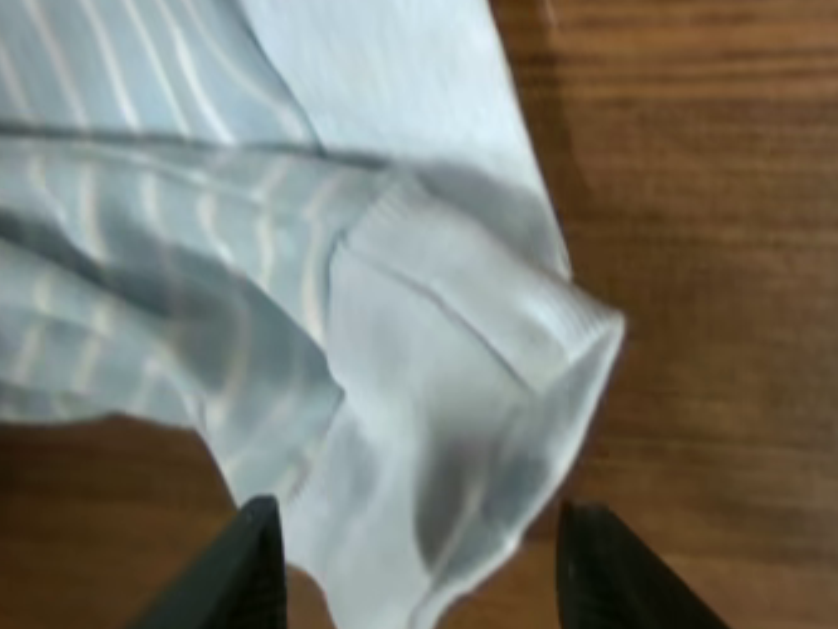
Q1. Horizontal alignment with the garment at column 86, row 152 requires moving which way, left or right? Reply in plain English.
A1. Left, as far as I can tell.

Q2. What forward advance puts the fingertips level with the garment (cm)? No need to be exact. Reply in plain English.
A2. 5 cm from the fingertips.

